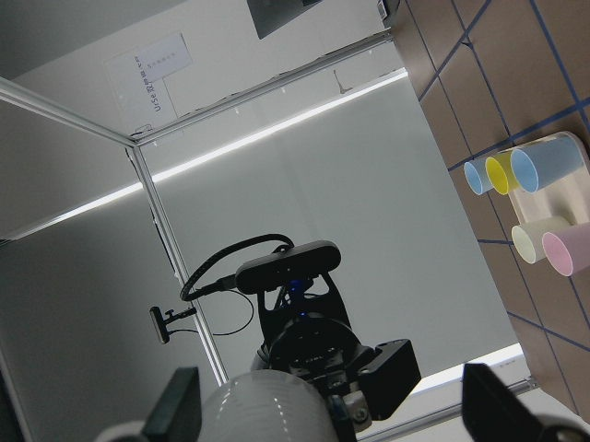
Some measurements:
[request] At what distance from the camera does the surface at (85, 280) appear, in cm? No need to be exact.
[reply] About 269 cm.
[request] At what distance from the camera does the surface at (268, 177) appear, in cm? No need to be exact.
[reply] About 265 cm.
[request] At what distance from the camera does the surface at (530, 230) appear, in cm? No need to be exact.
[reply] About 78 cm.
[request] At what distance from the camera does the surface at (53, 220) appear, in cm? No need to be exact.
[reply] About 270 cm.
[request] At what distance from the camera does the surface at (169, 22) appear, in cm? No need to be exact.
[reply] About 270 cm.
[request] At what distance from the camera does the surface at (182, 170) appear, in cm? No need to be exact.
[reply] About 269 cm.
